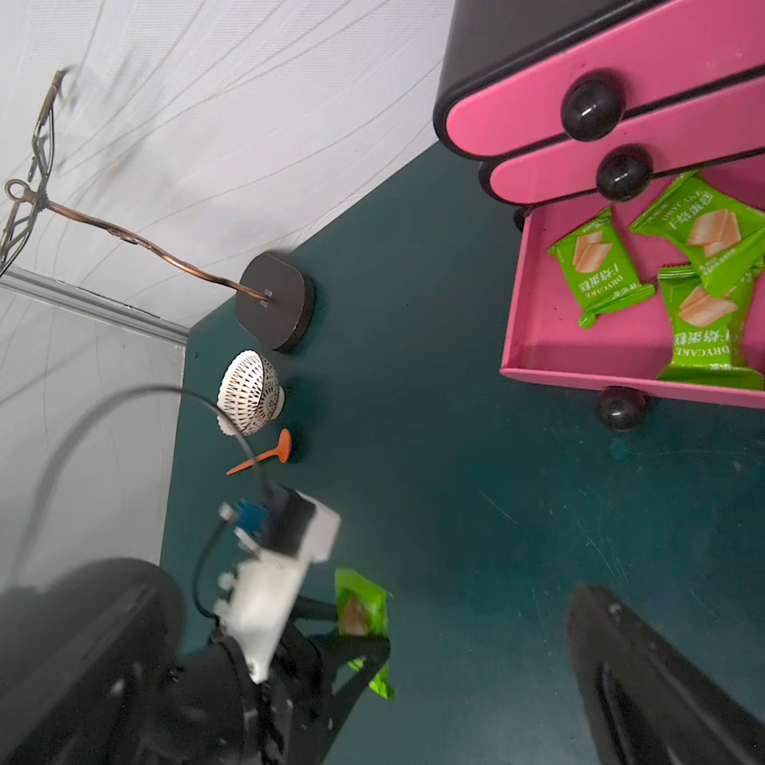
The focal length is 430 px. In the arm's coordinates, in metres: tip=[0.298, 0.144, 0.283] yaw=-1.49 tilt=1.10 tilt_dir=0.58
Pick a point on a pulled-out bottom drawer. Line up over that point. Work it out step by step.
Pulled-out bottom drawer: pixel (560, 338)
Going straight down, the gripper lands at: (645, 600)
Gap right in the picture ≈ -0.015 m
Gap up in the picture ≈ 0.181 m
Picture right, in the arm's axes = (cos(yaw), sin(yaw)) = (cos(-1.49), sin(-1.49)) = (0.081, -0.997)
Picture up, in the arm's axes = (-sin(yaw), cos(yaw)) = (0.997, 0.081)
Move = gap right × picture right + gap up × picture up = -0.015 × (0.081, -0.997) + 0.181 × (0.997, 0.081) = (0.179, 0.030) m
New position = tip + move = (0.298, 0.144) + (0.179, 0.030) = (0.477, 0.174) m
Length of the move = √(0.179² + 0.030²) = 0.181 m
Lined up already (within 0.02 m)? 0.181 ≥ 0.02, so no
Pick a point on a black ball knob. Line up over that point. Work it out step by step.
Black ball knob: pixel (620, 407)
Going straight down, the gripper lands at: (645, 600)
Gap right in the picture ≈ 0.018 m, after correcting for the viewing angle (in raw pixels, the point is left of the landing spot)
Gap up in the picture ≈ 0.111 m
Picture right, in the arm's axes = (cos(yaw), sin(yaw)) = (cos(-1.49), sin(-1.49)) = (0.081, -0.997)
Picture up, in the arm's axes = (-sin(yaw), cos(yaw)) = (0.997, 0.081)
Move = gap right × picture right + gap up × picture up = 0.018 × (0.081, -0.997) + 0.111 × (0.997, 0.081) = (0.112, -0.009) m
New position = tip + move = (0.298, 0.144) + (0.112, -0.009) = (0.410, 0.135) m
Length of the move = √(0.112² + (-0.009)²) = 0.112 m
Lined up already (within 0.02 m)? 0.112 ≥ 0.02, so no
